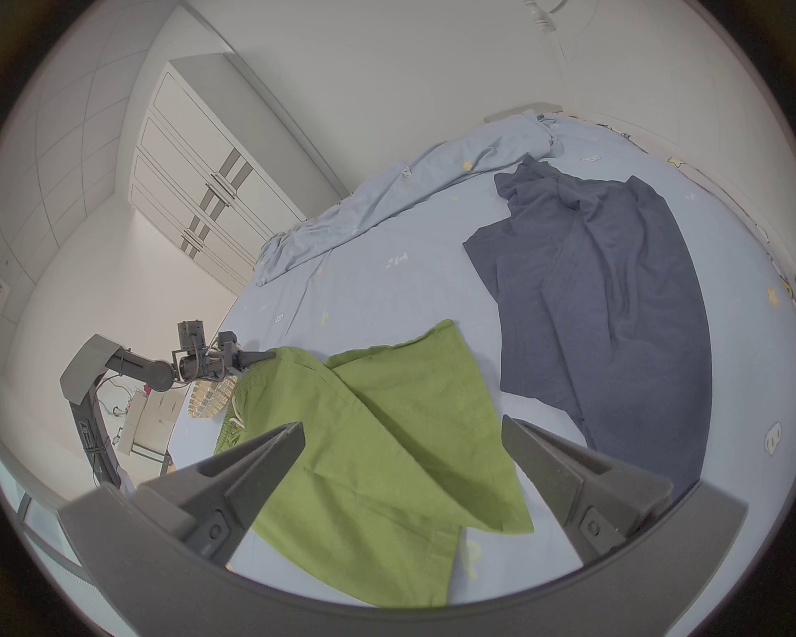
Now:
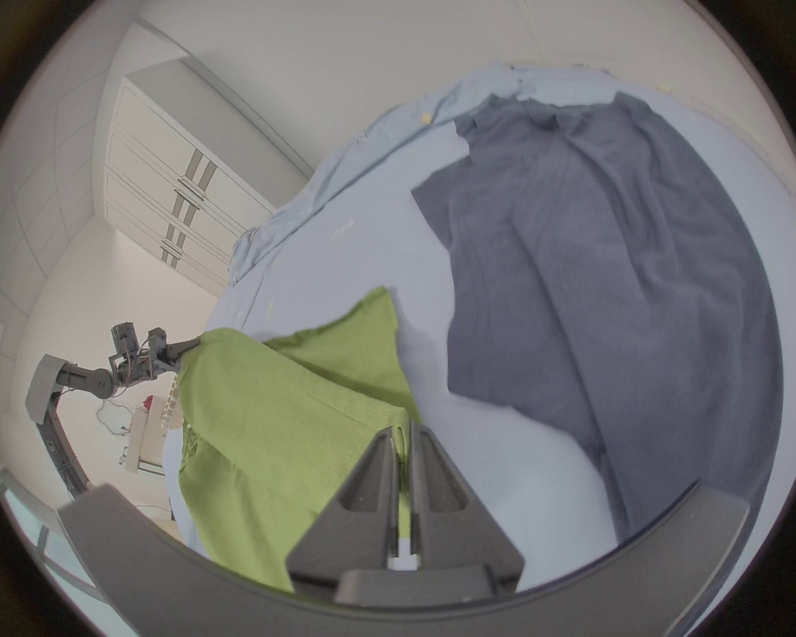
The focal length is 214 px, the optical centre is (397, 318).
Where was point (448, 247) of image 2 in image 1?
[496, 298]
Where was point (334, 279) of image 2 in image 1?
[399, 305]
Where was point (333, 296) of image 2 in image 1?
[400, 319]
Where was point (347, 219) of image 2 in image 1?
[400, 251]
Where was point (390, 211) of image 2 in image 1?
[444, 256]
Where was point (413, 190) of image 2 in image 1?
[464, 243]
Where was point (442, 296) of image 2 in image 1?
[493, 332]
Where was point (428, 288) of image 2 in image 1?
[482, 325]
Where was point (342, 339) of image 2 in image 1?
[421, 354]
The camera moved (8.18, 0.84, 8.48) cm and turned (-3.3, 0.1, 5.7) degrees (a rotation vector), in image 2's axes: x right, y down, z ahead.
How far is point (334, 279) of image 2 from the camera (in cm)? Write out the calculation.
Same point in image 1: (399, 305)
Lens distortion: small
Without the rotation = (399, 305) rotated by (3.3, -0.1, -5.7) degrees = (397, 292)
Shift in x = 397 − 334 = 63 px
Pixels from centre = 397 − 397 = 0 px
Depth = (focal length × move right − pixels from centre × move ahead) / shift = (214 × 8.18 − 0 × 8.48) / 63 = (1750.52 − 0) / 63 = 1750.52 / 63 = 27.8 cm
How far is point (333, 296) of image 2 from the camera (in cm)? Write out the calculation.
Same point in image 1: (400, 319)
Lens distortion: small
Without the rotation = (400, 319) rotated by (3.3, -0.1, -5.7) degrees = (399, 306)
Shift in x = 399 − 333 = 66 px
Pixels from centre = 399 − 397 = 2 px
Depth = (focal length × move right − pixels from centre × move ahead) / shift = (214 × 8.18 − 2 × 8.48) / 66 = (1750.52 − 16.96) / 66 = 1733.56 / 66 = 26.3 cm
